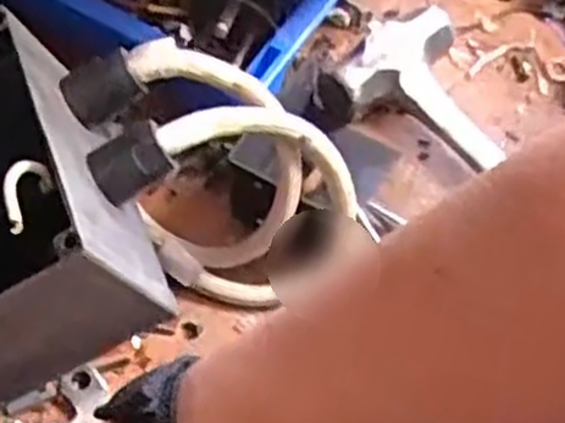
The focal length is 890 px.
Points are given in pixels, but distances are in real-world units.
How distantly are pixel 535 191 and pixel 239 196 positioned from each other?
326 mm

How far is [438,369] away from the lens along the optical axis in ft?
0.712

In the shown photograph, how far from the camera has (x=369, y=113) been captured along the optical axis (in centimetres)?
54.6

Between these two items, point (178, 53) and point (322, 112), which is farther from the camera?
point (322, 112)

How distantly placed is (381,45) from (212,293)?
0.183 meters

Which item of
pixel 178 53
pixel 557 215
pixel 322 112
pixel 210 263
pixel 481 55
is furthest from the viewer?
pixel 481 55

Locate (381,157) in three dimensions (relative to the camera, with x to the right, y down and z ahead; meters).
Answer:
(0.059, -0.032, 0.545)

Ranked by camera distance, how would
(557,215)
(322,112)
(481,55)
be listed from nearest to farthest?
(557,215)
(322,112)
(481,55)

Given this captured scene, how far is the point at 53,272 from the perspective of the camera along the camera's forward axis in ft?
1.070

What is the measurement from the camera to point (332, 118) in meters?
0.543

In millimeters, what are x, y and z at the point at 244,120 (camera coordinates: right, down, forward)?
(-17, -41, 405)

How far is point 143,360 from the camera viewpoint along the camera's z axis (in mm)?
480

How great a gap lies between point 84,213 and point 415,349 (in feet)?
0.562

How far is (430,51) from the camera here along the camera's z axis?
57.0cm

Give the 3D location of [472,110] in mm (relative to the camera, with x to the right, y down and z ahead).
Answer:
(119, -63, 573)

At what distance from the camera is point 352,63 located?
1.779 ft

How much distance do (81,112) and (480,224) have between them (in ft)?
0.772

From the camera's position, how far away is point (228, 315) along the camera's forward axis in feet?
1.619

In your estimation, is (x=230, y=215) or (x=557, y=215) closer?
(x=557, y=215)

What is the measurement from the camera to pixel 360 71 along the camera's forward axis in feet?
1.779

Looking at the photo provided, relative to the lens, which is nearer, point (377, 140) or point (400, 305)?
point (400, 305)

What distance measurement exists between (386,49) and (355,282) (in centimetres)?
32.9

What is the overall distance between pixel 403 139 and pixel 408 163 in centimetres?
1.5
